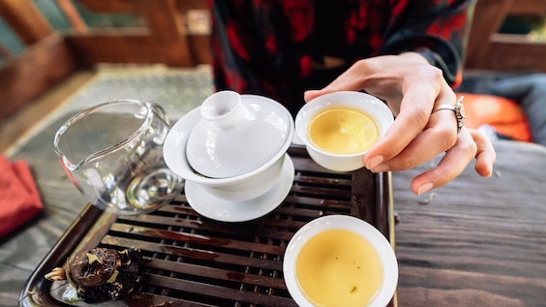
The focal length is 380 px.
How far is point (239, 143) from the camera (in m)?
0.267
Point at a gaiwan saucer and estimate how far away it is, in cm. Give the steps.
Position in the image: (240, 206)
Edges: (193, 208), (289, 189)
Span in the image = sqrt((289 - 193)^2 + (208 - 189)^2) = 98 px
Real span ≈ 8.0 cm
Depth = focal length * real span / span in the image = 380 * 8.0 / 98 = 31.0 cm
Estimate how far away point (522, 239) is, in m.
0.341
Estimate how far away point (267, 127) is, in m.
0.277
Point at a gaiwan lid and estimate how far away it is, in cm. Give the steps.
Position in the image: (237, 135)
Edges: (186, 154), (289, 113)
Span in the image = sqrt((289 - 186)^2 + (154 - 113)^2) = 111 px
Real span ≈ 7.9 cm
Depth = focal length * real span / span in the image = 380 * 7.9 / 111 = 27.0 cm
